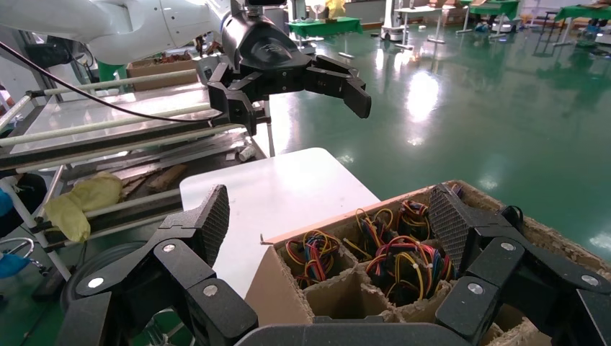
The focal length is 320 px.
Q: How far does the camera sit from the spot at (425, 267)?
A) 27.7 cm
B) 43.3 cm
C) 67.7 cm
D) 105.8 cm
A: B
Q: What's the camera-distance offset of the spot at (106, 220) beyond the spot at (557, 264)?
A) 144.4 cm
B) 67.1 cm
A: A
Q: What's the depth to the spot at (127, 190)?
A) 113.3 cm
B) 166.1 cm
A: B
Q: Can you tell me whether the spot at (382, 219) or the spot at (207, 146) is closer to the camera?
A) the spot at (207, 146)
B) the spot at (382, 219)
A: B
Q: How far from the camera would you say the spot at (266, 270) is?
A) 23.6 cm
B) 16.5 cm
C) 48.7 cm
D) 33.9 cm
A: C
